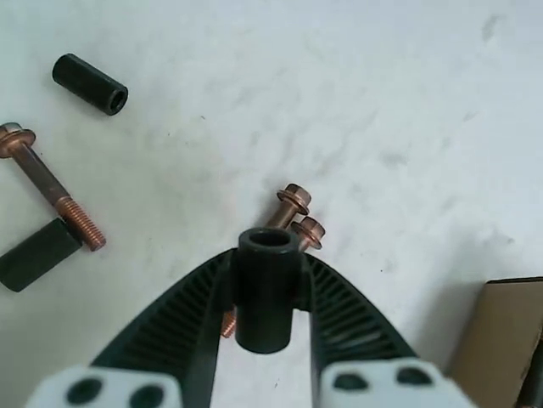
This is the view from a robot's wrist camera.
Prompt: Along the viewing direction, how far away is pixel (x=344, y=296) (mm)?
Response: 106 millimetres.

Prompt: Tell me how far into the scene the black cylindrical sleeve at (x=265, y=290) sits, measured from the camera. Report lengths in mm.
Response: 123 millimetres.

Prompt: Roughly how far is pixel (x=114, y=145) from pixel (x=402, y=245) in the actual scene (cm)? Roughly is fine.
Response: 17 centimetres.

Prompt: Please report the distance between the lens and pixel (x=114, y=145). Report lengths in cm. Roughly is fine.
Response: 21 centimetres.

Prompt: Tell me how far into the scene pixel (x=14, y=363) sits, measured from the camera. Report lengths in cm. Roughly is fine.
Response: 18 centimetres.

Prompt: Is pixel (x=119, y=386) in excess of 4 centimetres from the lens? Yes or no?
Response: Yes.

